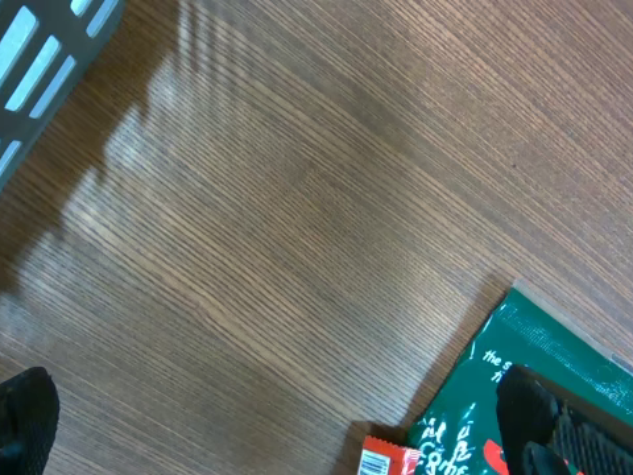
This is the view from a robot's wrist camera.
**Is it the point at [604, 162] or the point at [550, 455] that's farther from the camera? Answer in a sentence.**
That would be the point at [604, 162].

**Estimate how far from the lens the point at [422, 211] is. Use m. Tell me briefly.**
Somewhere near 0.241 meters.

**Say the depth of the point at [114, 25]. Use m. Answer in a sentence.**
It's about 0.190 meters away.

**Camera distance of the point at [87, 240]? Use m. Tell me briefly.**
Somewhere near 0.203 meters.

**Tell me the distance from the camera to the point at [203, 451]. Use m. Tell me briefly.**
Depth: 0.225 meters.

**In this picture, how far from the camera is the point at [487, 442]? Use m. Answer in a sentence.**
It's roughly 0.263 meters from the lens.

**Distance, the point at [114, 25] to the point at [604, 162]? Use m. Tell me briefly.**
approx 0.278 meters

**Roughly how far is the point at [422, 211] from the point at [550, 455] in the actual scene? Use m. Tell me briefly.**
Somewhere around 0.172 meters.

